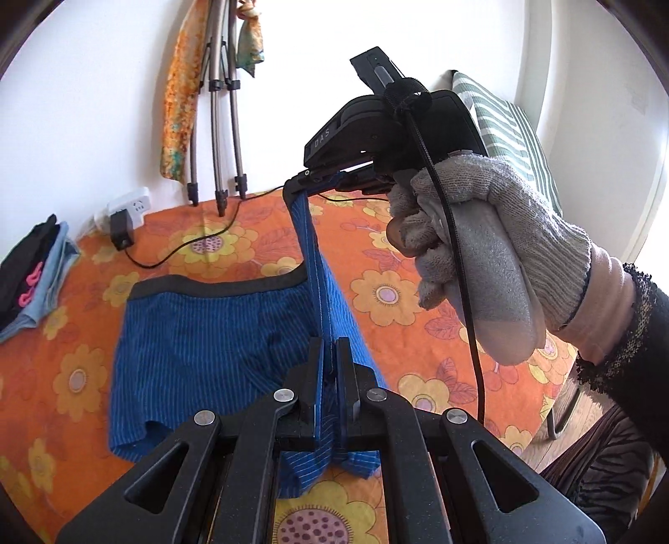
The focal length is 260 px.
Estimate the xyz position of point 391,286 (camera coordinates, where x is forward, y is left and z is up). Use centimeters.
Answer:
(36.0, -8.7, -1.3)

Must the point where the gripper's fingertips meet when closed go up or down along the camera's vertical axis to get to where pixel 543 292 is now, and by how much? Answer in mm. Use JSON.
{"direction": "up", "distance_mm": 27}

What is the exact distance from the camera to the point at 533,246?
11.3 cm

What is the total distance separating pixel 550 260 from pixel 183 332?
32.1 centimetres

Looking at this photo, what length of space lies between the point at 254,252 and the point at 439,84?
2.334 feet

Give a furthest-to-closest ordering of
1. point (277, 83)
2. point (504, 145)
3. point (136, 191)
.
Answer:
point (504, 145), point (277, 83), point (136, 191)

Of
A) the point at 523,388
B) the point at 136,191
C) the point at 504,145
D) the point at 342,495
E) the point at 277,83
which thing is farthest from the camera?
the point at 504,145

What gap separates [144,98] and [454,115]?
52.5 cm

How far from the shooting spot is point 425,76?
20.51 inches

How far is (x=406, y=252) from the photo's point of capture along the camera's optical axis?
0.159m

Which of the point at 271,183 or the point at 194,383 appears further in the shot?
the point at 271,183

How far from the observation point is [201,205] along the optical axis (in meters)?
0.491

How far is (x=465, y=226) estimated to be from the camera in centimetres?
12.9

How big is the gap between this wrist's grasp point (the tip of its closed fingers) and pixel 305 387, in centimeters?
4.8

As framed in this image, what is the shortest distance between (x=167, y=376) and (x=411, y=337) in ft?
0.893

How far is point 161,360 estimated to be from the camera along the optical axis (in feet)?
0.701

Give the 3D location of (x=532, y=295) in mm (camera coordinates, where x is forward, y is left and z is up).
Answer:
(115, -117, -10)

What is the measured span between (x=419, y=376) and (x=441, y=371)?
3.1 cm

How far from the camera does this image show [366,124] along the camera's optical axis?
0.431 ft

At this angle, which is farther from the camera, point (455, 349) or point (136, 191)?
point (136, 191)

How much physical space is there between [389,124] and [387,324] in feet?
0.758

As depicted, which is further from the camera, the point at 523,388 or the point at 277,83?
the point at 277,83

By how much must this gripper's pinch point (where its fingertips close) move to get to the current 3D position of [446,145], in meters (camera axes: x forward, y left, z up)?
(0.003, -0.072, 0.117)

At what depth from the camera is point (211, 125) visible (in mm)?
352

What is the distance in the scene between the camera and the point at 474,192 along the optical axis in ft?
0.409

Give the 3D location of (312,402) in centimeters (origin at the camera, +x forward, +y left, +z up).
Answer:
(7.5, 0.6, -3.9)

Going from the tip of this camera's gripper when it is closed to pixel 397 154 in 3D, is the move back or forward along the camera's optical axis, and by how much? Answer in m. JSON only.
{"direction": "forward", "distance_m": 0.030}
